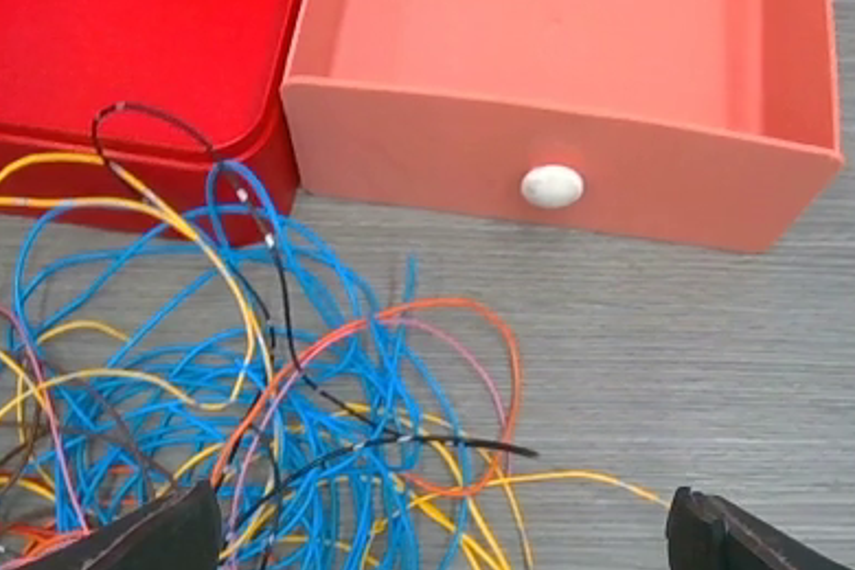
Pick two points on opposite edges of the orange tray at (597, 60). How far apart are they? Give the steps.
Actual span ≈ 18.7 cm
Edges: (286, 70), (836, 70)
Span in the image = 836 - 286 = 550 px
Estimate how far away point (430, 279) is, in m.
0.324
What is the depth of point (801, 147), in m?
0.271
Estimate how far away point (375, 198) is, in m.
0.327
